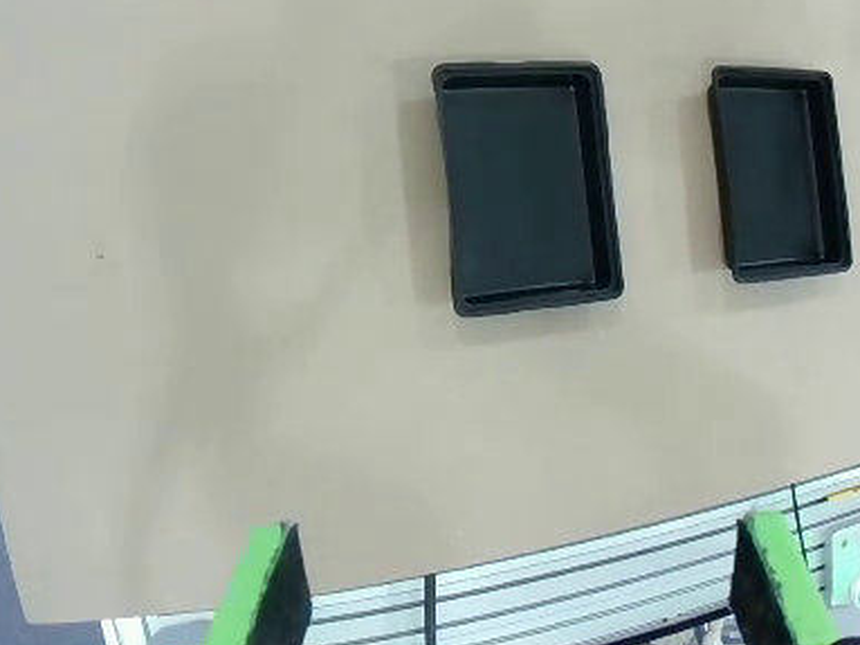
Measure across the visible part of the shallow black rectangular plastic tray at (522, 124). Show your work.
Physical span ≈ 18.8 cm
Edges: (518, 64), (538, 306)
Span in pixels = √((538 − 518)² + (306 − 64)²) = 243 px
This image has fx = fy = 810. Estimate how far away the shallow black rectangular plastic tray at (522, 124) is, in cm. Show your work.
Depth = focal length × physical span ÷ span in pixels = 810 × 18.8 ÷ 243 = 62.7 cm
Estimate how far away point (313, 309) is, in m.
0.587
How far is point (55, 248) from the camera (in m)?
0.522
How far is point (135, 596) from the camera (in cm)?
54.1
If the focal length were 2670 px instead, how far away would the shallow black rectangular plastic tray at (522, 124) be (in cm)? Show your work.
Depth = focal length × physical span ÷ span in pixels = 2670 × 18.8 ÷ 243 = 206.6 cm
